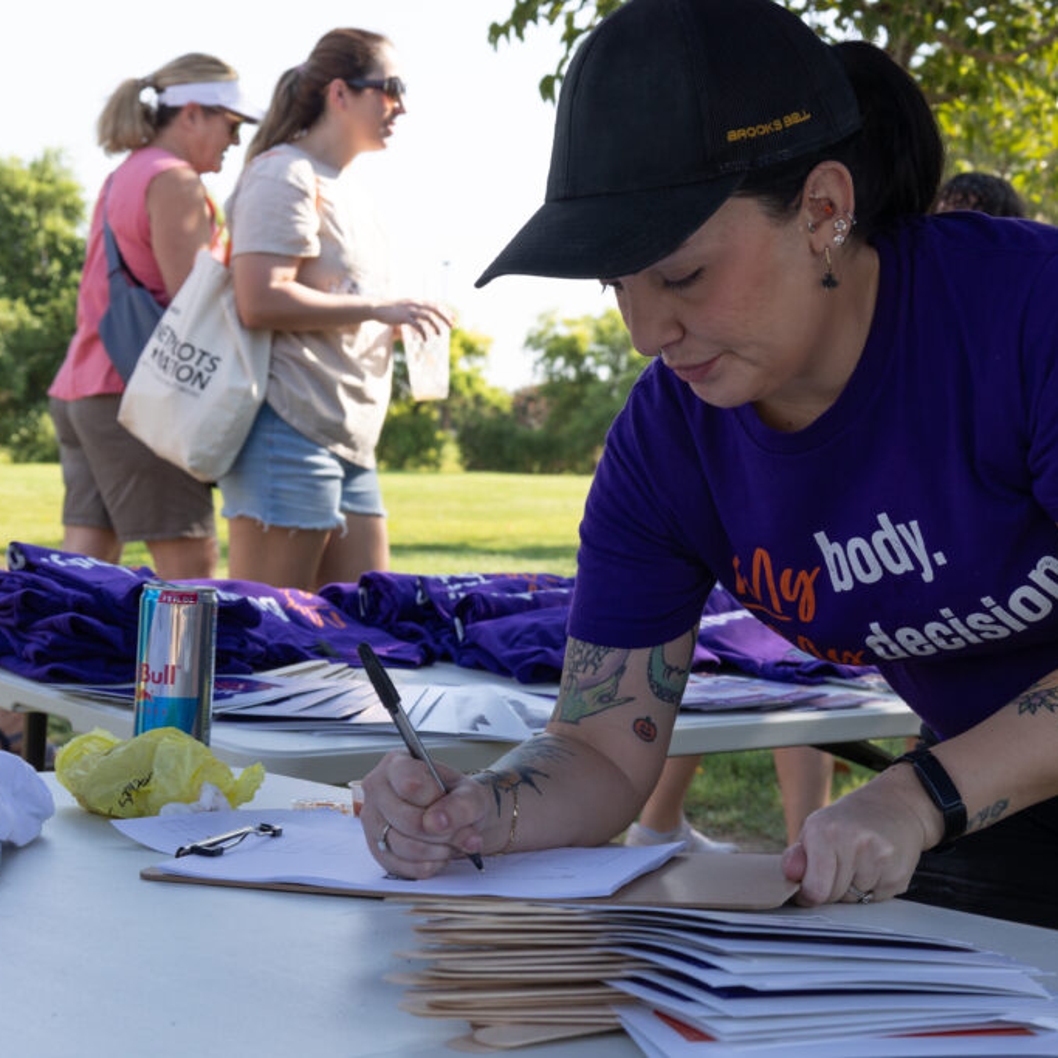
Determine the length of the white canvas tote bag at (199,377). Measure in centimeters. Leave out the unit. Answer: 32
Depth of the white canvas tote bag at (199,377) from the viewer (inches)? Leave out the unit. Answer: 136
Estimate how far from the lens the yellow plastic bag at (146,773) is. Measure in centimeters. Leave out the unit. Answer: 194
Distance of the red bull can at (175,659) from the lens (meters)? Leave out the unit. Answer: 2.10
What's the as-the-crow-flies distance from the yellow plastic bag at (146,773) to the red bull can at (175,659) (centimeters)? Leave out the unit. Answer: 19
